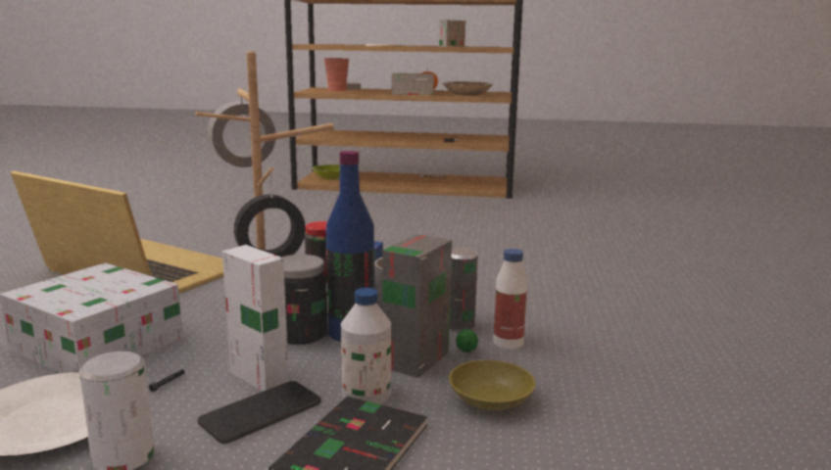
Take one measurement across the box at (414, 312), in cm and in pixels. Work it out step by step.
True size: about 20.6 cm
Endpoints: (413, 376), (417, 234)
Apparent size = sqrt((417 - 413)^2 + (376 - 234)^2) = 142 px
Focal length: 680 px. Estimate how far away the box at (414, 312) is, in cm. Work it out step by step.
Depth = focal length * true size / apparent size = 680 * 20.6 / 142 = 98.6 cm
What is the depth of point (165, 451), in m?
0.792
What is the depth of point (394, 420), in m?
0.840
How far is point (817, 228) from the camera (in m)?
1.790
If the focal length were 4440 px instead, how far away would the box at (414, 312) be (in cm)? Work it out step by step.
Depth = focal length * true size / apparent size = 4440 * 20.6 / 142 = 644.1 cm
